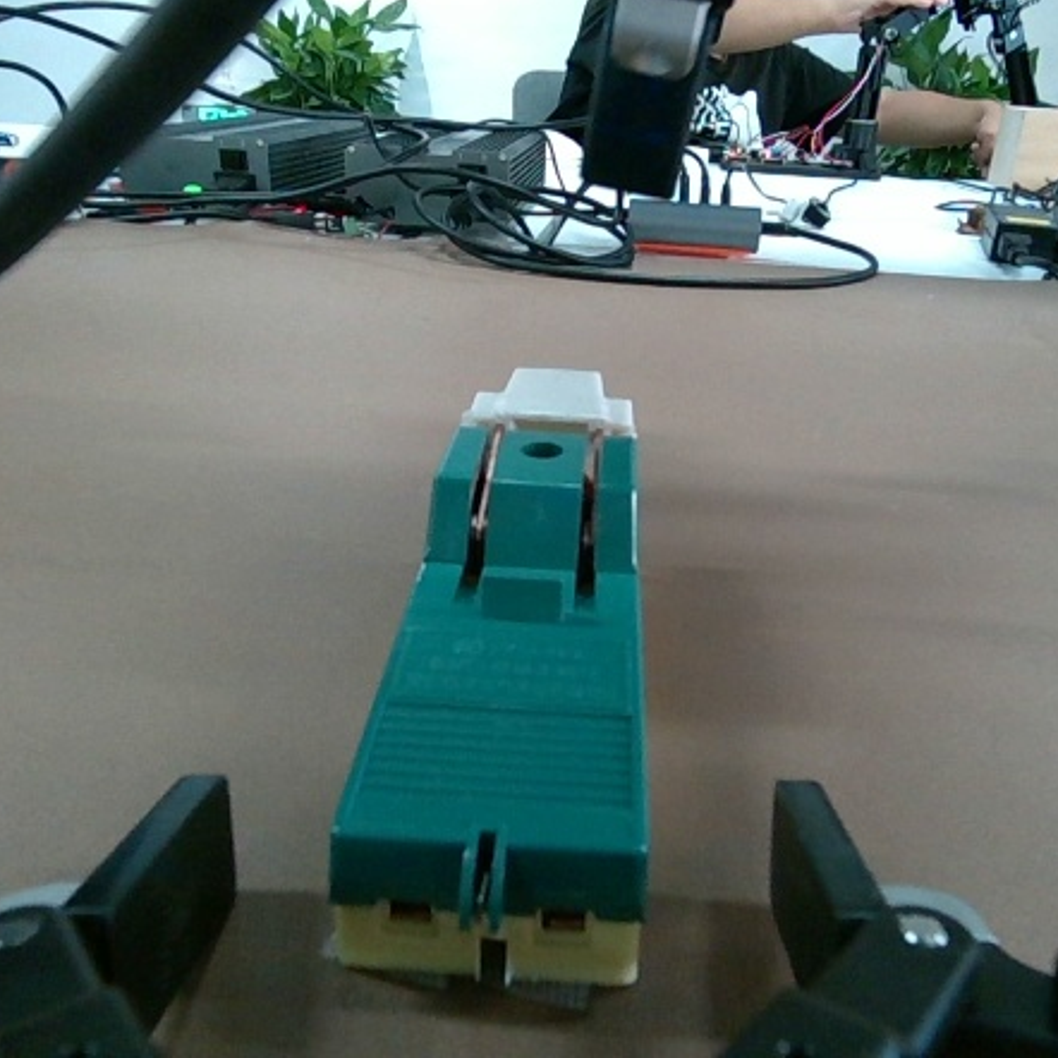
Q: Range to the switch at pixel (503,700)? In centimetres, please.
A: 14.8
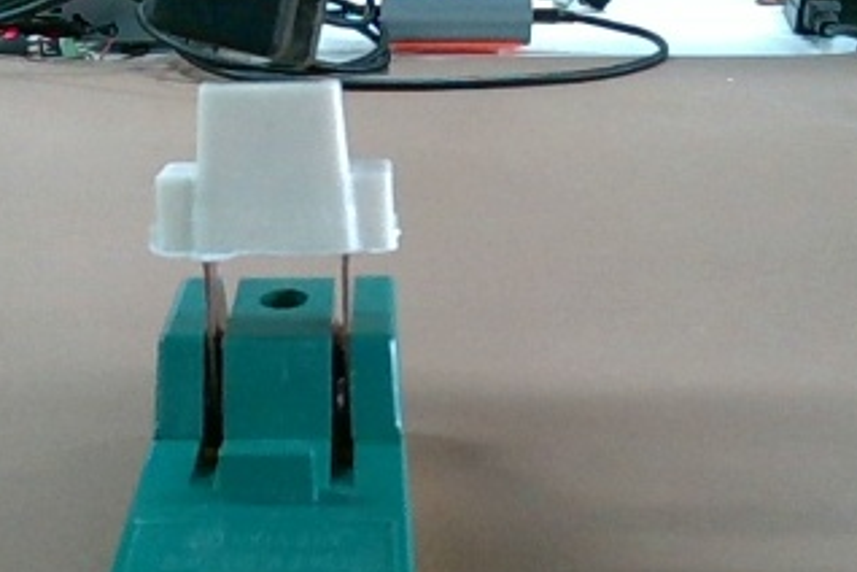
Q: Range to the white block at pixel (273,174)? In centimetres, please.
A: 16.3
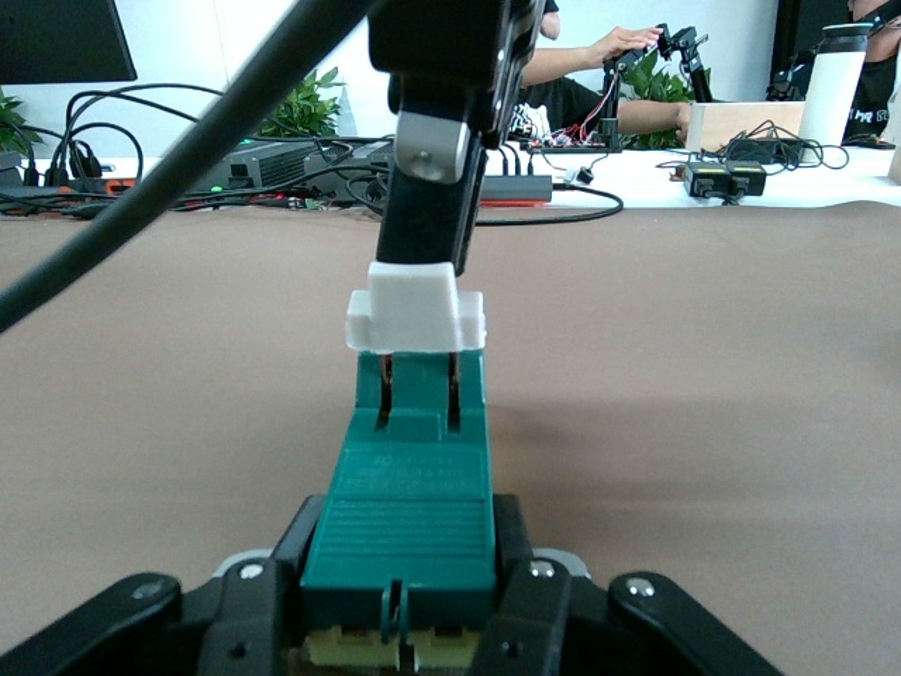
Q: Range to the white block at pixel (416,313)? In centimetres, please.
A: 15.2
